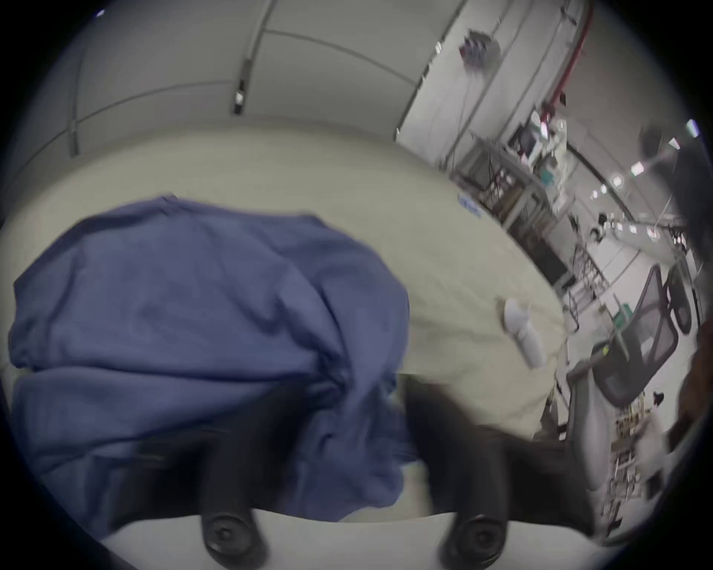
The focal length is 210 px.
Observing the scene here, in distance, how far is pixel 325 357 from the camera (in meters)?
0.128

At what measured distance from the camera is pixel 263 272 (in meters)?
0.147

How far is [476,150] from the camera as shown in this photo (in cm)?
120.4

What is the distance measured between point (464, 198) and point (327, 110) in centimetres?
103.1

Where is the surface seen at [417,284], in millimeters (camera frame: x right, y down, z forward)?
(77, -2, 261)

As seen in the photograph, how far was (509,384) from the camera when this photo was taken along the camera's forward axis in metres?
0.220

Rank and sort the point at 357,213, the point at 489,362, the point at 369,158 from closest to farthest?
the point at 489,362
the point at 357,213
the point at 369,158

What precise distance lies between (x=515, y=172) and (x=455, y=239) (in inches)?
55.62

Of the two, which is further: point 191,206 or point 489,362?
point 489,362

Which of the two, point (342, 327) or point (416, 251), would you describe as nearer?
point (342, 327)

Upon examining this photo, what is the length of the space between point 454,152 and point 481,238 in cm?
180.4

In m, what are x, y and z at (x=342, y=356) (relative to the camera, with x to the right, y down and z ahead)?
(-0.009, 0.043, 0.124)

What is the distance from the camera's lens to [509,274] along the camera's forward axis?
43.2cm

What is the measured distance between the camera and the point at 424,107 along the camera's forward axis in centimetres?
167.6

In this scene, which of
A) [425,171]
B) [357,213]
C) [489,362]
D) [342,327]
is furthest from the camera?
[425,171]

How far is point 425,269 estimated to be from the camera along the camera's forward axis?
0.941 feet

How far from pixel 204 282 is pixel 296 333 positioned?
0.083 metres

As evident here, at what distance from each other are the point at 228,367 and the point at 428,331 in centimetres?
19.4

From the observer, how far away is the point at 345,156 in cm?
45.5

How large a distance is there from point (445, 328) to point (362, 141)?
70.4cm

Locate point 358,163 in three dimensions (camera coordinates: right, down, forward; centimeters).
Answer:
(0.4, -28.9, 44.7)

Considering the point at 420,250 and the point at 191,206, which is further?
the point at 420,250

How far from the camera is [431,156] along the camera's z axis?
187.1 cm
